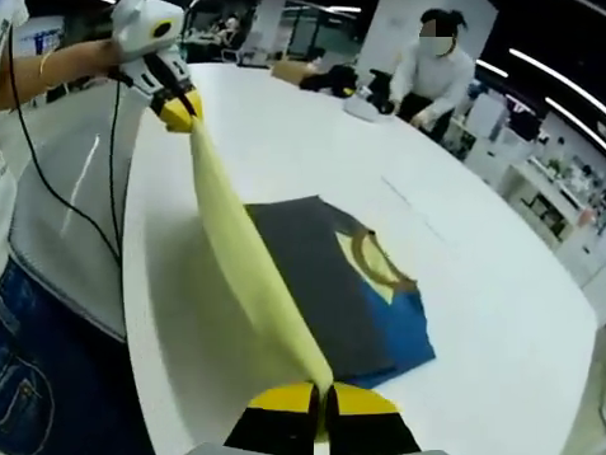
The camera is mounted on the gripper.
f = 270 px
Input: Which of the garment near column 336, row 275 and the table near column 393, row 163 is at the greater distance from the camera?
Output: The table is the farther one.
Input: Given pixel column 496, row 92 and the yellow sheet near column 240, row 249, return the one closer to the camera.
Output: the yellow sheet near column 240, row 249
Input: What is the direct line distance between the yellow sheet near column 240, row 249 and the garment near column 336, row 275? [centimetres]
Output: Best guess: 23.0 centimetres.
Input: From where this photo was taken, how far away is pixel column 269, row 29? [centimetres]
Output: I'd estimate 417.3 centimetres.
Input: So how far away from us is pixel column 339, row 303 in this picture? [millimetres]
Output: Close to 334 millimetres.
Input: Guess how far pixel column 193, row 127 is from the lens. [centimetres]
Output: Roughly 26.6 centimetres.
